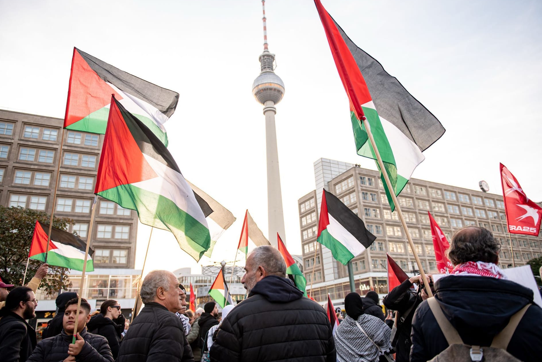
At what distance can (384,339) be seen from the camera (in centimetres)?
483

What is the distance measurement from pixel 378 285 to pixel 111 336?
5859cm

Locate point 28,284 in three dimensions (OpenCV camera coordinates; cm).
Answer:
(-363, 155, 577)

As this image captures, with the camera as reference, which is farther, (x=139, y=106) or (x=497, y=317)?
(x=139, y=106)

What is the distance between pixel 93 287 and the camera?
128 ft

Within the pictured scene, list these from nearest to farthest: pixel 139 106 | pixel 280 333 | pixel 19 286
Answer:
1. pixel 280 333
2. pixel 19 286
3. pixel 139 106

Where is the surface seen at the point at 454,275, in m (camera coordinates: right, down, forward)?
(1.12, 0.57, 2.35)

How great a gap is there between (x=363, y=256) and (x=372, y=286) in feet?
15.9

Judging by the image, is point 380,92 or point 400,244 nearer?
point 380,92

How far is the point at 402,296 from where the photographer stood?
4.00m

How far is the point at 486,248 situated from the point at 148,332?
2722mm

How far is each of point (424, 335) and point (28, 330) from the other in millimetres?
4639

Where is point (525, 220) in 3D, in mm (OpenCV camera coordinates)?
(6720, 1048, 10186)

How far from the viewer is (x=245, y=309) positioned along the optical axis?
2.94 meters

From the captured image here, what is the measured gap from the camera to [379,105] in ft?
17.9

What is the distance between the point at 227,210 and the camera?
911 cm

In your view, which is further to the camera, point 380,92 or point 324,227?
point 324,227

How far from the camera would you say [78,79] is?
636cm

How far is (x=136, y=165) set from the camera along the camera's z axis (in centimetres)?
506

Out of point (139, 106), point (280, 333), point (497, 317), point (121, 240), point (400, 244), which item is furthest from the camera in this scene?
point (400, 244)

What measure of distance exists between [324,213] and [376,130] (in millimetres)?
5324

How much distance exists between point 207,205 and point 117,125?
2990mm

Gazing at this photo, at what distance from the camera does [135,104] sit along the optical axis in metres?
6.55
